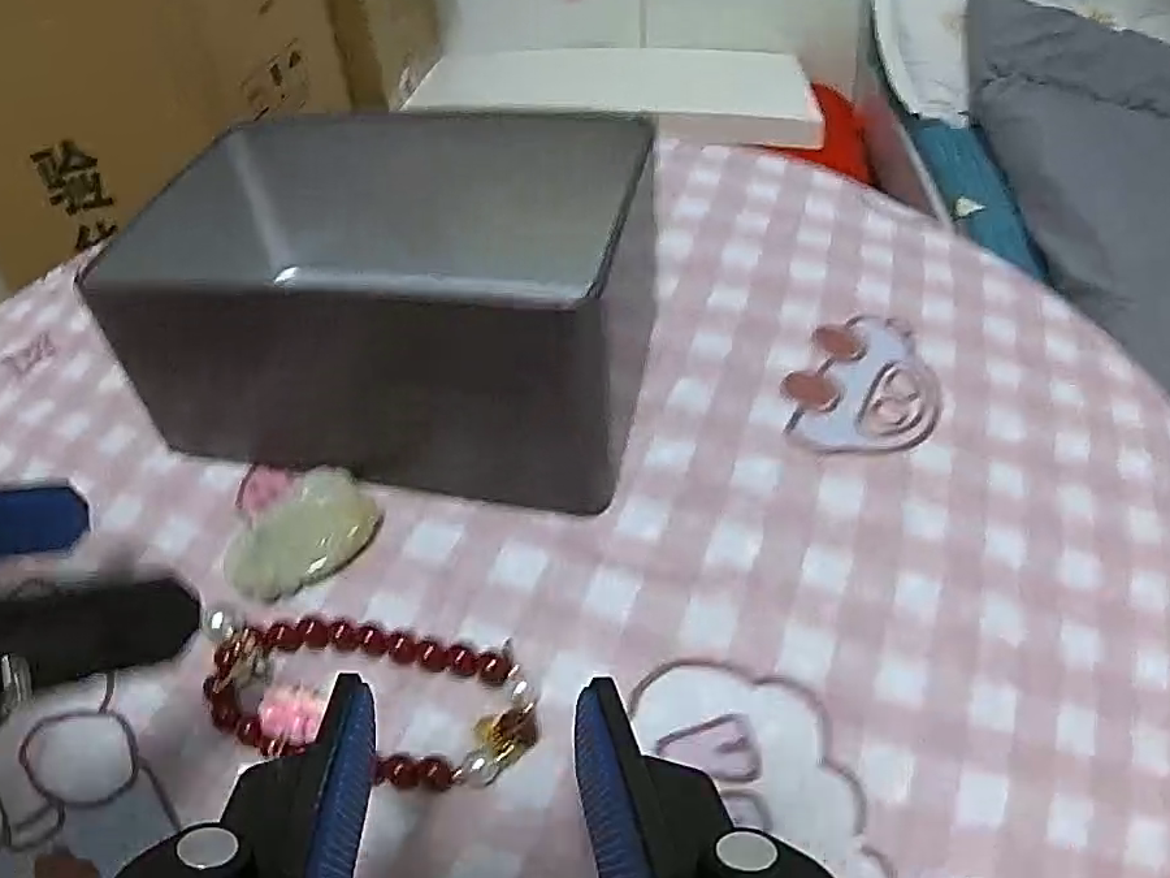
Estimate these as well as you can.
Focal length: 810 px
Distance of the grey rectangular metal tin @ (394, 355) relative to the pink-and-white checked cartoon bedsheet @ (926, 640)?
14.1 centimetres
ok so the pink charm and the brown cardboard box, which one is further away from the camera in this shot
the brown cardboard box
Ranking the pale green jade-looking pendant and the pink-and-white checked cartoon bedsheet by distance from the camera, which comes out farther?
the pale green jade-looking pendant
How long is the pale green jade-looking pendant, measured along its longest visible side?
4.3 centimetres
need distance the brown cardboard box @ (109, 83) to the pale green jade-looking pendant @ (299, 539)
75.1 centimetres
